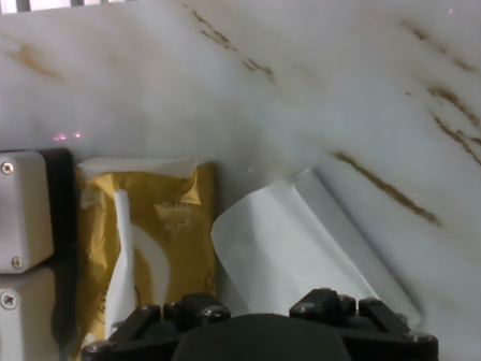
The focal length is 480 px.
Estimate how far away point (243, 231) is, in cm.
34.0
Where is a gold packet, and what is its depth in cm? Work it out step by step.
Pixel: (171, 200)
Endpoints: (78, 255), (214, 255)
Span in the image = 214 - 78 = 136 px
True span ≈ 8.6 cm
Distance = focal length * true span / span in the image = 480 * 8.6 / 136 = 30.4 cm
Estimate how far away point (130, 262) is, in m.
0.270
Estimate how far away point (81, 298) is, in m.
0.312
